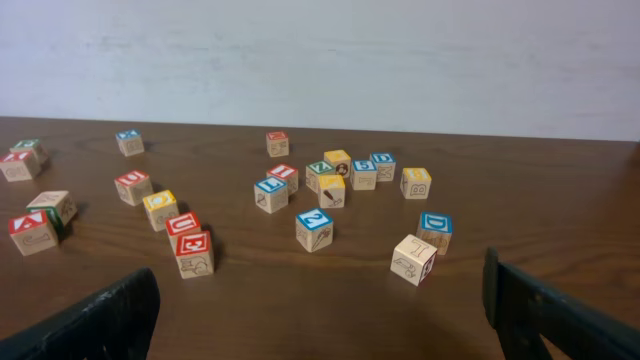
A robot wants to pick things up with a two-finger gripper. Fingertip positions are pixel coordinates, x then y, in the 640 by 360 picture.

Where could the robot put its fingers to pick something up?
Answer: [[247, 191], [306, 201]]

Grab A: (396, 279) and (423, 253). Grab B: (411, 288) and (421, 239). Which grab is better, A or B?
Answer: A

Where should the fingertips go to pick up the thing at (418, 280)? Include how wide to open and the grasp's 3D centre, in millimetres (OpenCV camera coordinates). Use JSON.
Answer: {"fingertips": [[389, 252], [436, 281]], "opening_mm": 52, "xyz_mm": [93, 86, 317]}

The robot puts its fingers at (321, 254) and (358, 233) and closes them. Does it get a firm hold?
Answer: No

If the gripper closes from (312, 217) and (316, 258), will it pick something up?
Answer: Yes

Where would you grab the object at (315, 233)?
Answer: [[293, 219], [338, 255]]

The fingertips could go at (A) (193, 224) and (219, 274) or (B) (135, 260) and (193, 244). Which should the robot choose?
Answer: A

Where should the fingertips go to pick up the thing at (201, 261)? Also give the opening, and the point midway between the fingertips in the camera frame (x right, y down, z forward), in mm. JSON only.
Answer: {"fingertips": [[164, 261], [220, 241]], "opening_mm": 56, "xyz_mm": [-125, 74, 329]}

